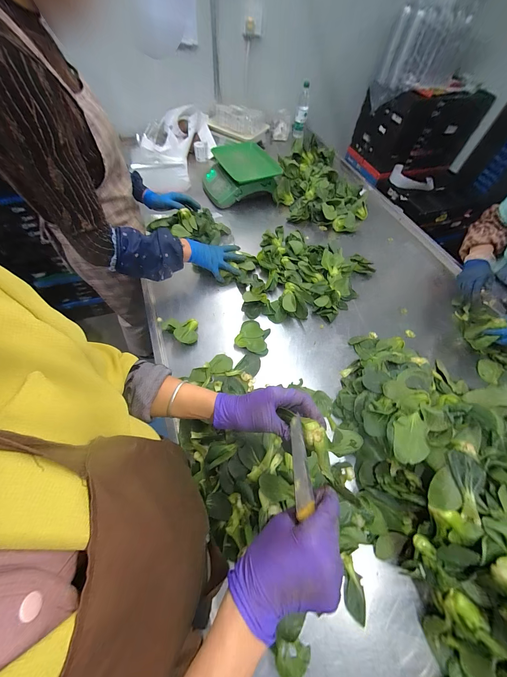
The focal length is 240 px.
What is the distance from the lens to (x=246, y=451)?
511 mm

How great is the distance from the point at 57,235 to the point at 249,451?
2.494 ft

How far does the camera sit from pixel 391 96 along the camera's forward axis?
1.360m

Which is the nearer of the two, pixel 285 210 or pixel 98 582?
pixel 98 582

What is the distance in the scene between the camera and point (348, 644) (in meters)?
0.398

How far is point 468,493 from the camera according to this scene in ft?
1.217

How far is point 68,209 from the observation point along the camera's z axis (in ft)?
1.602

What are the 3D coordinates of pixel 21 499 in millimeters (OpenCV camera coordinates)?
(-129, 89, 134)

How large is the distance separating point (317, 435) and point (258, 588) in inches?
6.38

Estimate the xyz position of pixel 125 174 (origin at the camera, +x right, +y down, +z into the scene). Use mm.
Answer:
(-370, -476, 701)

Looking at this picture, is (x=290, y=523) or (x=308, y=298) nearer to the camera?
(x=290, y=523)

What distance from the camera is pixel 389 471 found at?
46.7cm

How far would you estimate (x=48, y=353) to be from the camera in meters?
0.183

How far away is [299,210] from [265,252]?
0.341 m

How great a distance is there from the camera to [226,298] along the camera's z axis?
774mm

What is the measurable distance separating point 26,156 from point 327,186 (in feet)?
3.224

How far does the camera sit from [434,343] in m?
0.743

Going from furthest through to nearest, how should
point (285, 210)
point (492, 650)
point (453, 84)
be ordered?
point (453, 84), point (285, 210), point (492, 650)

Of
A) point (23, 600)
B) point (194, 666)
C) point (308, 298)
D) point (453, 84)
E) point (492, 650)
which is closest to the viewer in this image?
point (23, 600)

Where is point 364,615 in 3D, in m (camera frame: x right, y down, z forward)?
(0.186, 0.463, 0.405)

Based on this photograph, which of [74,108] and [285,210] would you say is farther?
[285,210]

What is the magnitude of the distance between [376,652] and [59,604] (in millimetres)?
534

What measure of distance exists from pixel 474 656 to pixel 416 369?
17.86 inches
